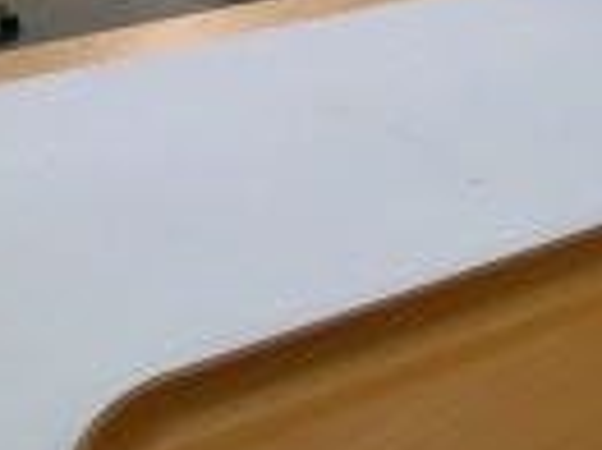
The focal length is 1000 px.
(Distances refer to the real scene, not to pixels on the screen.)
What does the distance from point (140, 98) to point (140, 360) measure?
0.553 ft

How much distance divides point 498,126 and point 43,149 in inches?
6.53

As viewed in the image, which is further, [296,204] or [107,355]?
[296,204]

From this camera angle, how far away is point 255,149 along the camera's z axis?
1.163 ft

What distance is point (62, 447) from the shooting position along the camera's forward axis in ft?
0.738

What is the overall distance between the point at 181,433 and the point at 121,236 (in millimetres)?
94

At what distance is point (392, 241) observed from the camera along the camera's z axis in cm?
30.2

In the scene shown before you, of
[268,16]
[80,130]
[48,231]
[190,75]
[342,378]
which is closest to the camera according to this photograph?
[342,378]

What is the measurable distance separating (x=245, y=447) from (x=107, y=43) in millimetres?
321

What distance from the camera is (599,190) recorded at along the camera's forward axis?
330 millimetres

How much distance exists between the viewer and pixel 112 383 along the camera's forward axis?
244 millimetres

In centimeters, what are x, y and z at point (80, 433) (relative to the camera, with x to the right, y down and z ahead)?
(-5.1, 4.8, 22.9)

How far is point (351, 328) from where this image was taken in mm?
247

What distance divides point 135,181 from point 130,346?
0.091 meters

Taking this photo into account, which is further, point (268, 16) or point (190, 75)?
point (268, 16)

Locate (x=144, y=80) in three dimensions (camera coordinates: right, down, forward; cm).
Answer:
(-6.6, -6.1, 41.1)

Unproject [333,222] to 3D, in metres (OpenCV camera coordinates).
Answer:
(0.009, -0.001, 0.311)

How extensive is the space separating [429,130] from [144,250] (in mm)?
125

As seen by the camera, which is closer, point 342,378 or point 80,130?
point 342,378

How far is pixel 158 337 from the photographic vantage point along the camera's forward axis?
10.27 inches

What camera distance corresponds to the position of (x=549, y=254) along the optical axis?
27.5 centimetres

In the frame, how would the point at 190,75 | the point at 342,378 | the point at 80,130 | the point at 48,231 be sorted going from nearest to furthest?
the point at 342,378, the point at 48,231, the point at 80,130, the point at 190,75

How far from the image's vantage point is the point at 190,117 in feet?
1.249
